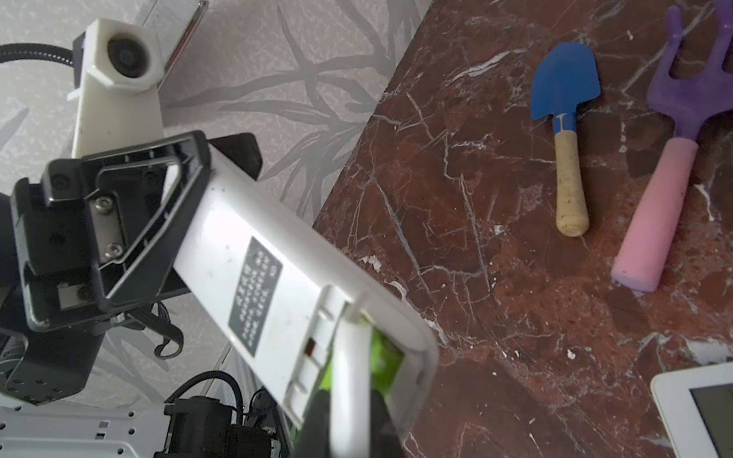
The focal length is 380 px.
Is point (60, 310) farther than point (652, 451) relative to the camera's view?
No

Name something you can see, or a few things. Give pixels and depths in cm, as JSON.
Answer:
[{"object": "green batteries", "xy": [386, 358], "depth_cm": 10.1}]

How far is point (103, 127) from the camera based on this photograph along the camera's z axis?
190 mm

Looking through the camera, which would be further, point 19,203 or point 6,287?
point 6,287

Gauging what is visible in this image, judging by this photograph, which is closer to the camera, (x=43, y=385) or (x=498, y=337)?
(x=43, y=385)

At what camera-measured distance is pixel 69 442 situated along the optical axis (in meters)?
0.398

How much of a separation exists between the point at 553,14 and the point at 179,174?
0.459m

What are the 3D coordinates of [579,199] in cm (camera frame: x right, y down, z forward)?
(16.9, -2.4, 31.8)

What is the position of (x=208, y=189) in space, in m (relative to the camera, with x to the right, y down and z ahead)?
(-0.060, -0.014, 0.140)

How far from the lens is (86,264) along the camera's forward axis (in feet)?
0.555

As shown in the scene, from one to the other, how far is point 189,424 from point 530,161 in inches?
18.22

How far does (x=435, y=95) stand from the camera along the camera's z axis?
558mm

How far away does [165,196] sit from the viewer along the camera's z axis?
14.8 centimetres

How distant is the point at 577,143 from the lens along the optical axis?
13.94 inches

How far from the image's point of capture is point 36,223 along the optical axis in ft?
0.516

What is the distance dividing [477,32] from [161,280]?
20.77 inches

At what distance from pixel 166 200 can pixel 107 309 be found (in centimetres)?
6.0

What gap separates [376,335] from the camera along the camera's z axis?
10.3 centimetres
